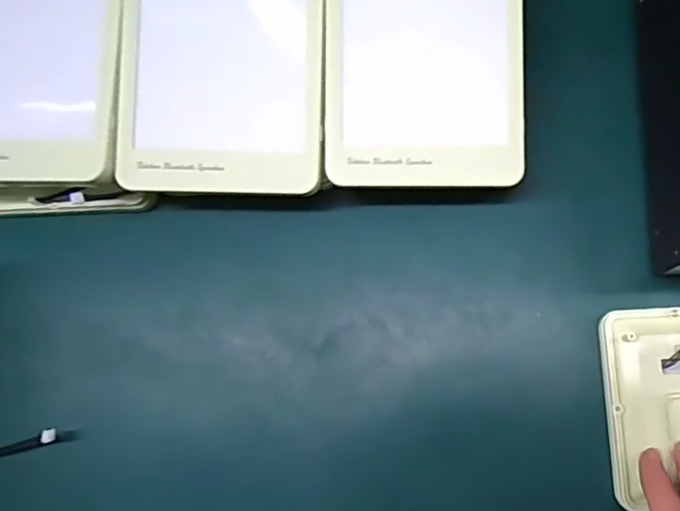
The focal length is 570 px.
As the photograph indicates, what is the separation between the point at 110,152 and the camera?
30.4cm

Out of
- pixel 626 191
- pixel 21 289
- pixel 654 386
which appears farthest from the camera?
pixel 21 289

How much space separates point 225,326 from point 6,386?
0.110 m

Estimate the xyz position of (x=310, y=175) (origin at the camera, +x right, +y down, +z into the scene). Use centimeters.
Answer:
(-1.3, -3.9, 28.9)

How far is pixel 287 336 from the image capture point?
30.9 centimetres

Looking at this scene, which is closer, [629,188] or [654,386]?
[654,386]

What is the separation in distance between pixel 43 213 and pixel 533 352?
10.66 inches

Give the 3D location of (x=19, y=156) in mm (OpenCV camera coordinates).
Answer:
(-152, -48, 315)

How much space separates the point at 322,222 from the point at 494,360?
0.120 metres

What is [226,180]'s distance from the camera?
0.974 feet

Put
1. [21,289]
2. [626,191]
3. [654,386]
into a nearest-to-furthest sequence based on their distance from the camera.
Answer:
1. [654,386]
2. [626,191]
3. [21,289]

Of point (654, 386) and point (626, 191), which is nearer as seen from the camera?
point (654, 386)

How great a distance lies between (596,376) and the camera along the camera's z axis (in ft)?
0.903

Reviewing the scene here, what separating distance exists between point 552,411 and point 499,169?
0.423ft

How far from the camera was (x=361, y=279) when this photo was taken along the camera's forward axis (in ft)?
1.015

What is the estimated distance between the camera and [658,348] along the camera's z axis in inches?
10.14

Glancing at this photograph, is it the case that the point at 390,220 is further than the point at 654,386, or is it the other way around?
the point at 390,220

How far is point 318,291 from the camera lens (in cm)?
31.3

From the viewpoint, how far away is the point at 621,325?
0.270 metres

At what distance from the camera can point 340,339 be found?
30.4 cm

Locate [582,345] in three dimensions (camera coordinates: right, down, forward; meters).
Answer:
(0.128, 0.047, 0.280)

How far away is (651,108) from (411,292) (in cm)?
16.5

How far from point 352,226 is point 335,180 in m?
0.036
